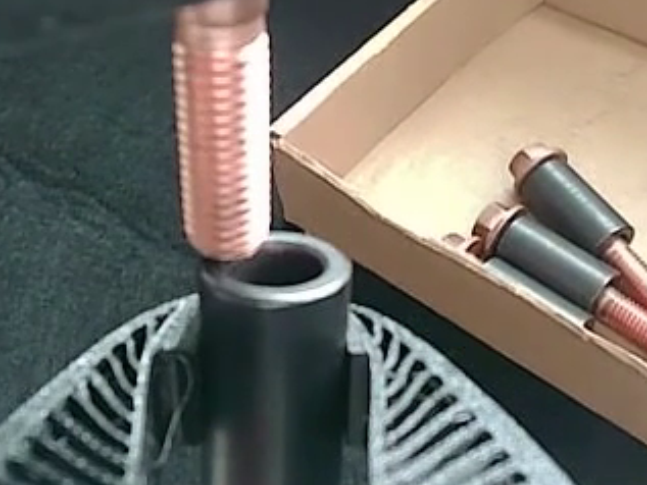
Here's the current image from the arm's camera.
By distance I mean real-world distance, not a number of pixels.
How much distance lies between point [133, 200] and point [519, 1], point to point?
About 172 mm apart.

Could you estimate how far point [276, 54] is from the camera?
Depth: 381 mm.

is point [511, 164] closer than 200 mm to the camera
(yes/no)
no

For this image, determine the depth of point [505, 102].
About 349 mm from the camera.

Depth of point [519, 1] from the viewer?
Roughly 369 mm.

